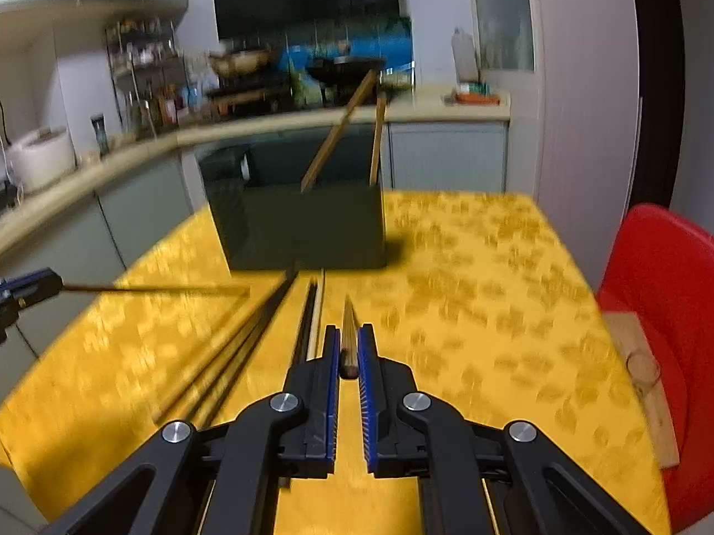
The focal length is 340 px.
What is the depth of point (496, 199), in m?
0.561
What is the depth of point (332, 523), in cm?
16.8
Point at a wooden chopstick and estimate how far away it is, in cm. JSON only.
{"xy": [364, 88], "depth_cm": 28.6}
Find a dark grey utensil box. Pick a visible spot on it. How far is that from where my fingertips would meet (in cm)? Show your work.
Where the fingertips would meet: at (346, 346), depth ≈ 12.9 cm
Dark grey utensil box: at (272, 227), depth ≈ 39.7 cm
Forward = object depth - fingertip depth = 39.7 - 12.9 = 26.8 cm
Right of the fingertips ≈ -8.5 cm
Down from the fingertips ≈ -6.7 cm
Straight-line distance = √(forward² + right² + down²) = √(26.8² + (-8.5)² + (-6.7)²) = 28.9 cm
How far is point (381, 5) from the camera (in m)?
1.138
